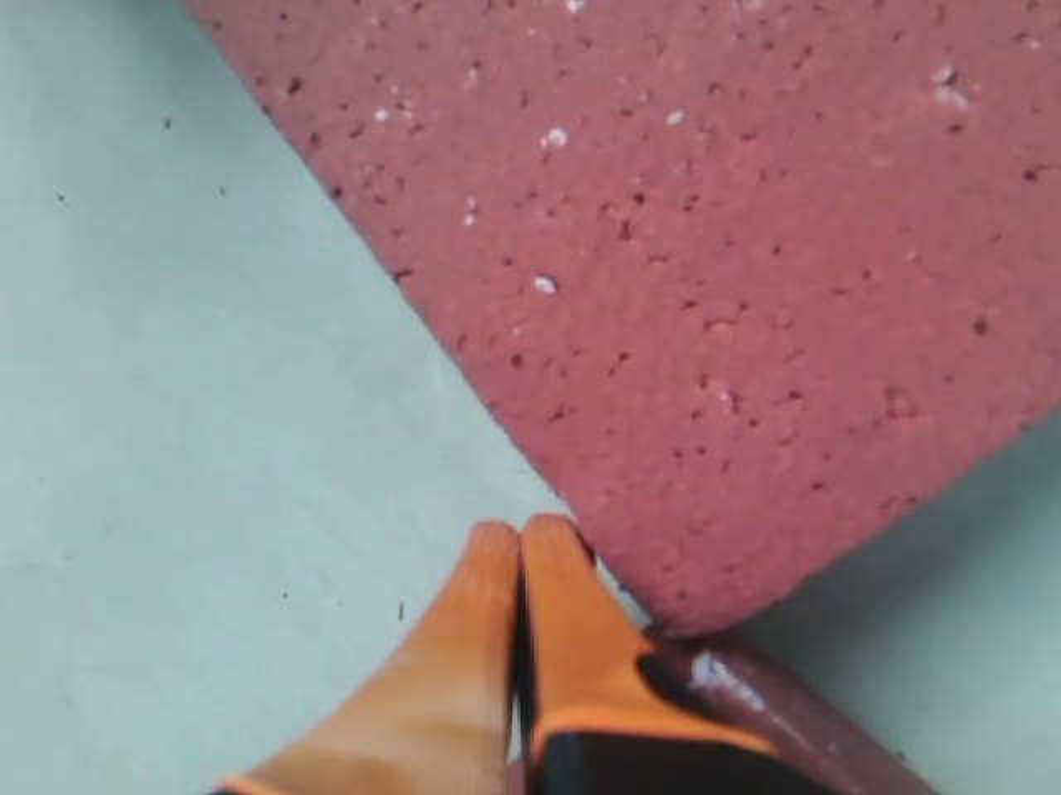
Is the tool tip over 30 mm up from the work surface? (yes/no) Yes.
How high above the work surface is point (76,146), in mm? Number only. 0
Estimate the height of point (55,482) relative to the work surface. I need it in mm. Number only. 0
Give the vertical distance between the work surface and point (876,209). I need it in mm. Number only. 53
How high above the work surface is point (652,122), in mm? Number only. 54
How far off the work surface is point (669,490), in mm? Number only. 49
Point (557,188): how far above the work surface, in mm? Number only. 53
